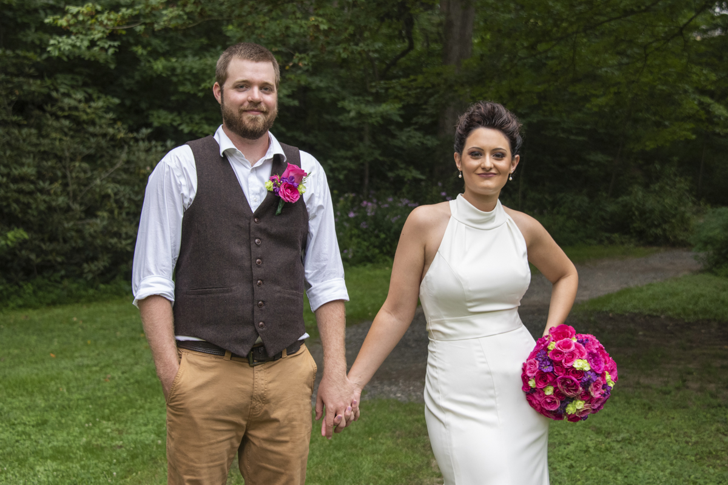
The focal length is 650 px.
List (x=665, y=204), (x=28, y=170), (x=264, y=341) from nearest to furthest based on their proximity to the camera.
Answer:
(x=264, y=341) → (x=28, y=170) → (x=665, y=204)

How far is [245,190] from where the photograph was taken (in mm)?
2594

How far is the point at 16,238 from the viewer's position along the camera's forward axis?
10.1 meters

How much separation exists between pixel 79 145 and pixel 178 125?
11.7ft

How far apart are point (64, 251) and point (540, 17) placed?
8517 millimetres

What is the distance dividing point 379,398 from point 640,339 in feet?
12.5

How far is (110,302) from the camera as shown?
36.5 feet

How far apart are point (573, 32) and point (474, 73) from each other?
131 cm

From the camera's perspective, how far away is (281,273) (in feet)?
8.38

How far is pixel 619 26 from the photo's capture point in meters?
7.99

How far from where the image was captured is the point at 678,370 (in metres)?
6.85

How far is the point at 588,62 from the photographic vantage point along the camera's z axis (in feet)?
27.2

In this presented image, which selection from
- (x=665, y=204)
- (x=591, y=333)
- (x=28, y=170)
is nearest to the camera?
(x=591, y=333)

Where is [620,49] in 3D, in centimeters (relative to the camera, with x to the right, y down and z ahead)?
(326, -245, 827)

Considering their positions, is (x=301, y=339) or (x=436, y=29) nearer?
(x=301, y=339)

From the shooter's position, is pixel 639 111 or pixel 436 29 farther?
pixel 436 29

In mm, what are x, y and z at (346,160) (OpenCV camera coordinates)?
(-437, -2078, 16469)

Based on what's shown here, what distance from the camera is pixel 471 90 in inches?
336

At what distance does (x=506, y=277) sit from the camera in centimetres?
291

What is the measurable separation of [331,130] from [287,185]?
1602cm

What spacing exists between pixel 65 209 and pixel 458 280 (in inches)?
392

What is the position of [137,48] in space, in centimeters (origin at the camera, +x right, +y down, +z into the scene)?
(-418, -359, 1202)

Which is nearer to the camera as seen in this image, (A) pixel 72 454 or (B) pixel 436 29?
(A) pixel 72 454
